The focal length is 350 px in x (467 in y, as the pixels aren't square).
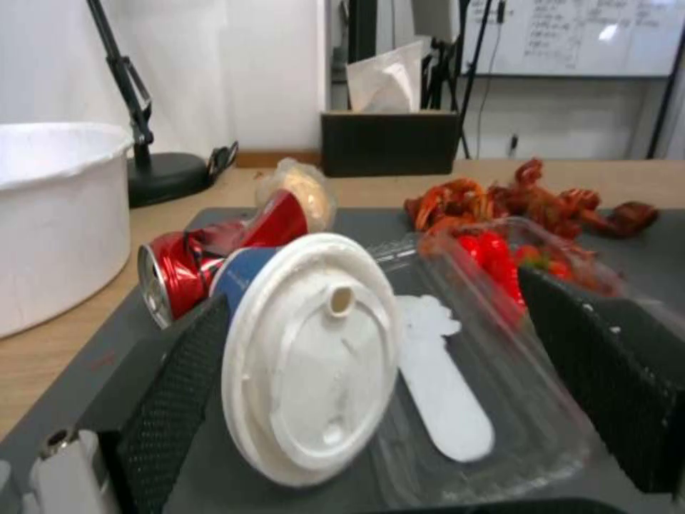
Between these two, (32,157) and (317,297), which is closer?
(317,297)

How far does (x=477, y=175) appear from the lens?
59.7 cm

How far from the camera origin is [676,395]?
6.5 centimetres

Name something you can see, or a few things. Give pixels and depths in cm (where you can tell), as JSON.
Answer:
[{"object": "blue white-lidded cup", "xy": [314, 364], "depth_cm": 14.8}, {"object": "crushed red soda can", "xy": [188, 265], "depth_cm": 24.4}, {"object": "crumpled beige paper ball", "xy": [300, 188]}]

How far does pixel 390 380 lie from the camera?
17.5 cm

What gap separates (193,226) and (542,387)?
0.375 meters

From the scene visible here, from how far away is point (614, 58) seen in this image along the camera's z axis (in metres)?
2.318

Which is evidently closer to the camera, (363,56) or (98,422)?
(98,422)

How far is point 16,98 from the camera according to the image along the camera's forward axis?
631 mm

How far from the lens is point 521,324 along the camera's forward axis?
0.733ft

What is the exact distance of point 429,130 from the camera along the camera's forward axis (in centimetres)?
57.1

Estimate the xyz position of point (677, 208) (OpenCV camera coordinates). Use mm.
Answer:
(460, -52, 469)

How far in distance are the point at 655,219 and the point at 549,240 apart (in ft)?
0.649

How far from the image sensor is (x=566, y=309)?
0.094 metres

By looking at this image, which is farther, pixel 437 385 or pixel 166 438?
pixel 437 385

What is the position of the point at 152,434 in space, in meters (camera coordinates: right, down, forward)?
(-0.041, 0.029, 0.076)

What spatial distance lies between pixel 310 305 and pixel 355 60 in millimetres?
750

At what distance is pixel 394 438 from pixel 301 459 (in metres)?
0.061
